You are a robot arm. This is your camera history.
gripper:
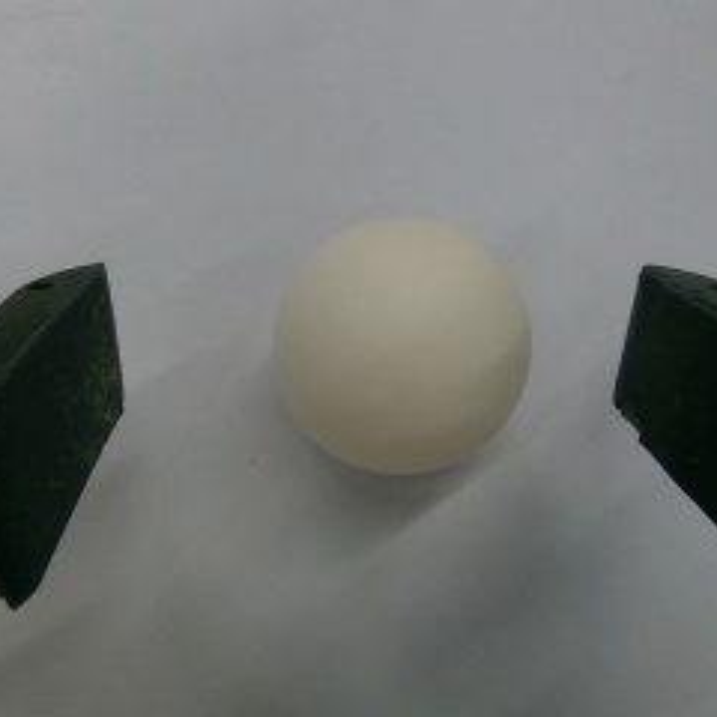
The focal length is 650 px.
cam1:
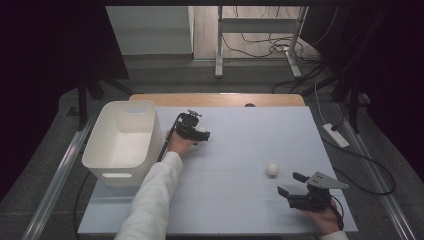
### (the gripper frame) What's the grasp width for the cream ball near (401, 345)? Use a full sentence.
A gripper closing on the cream ball near (401, 345) needs an opening of about 0.037 meters.

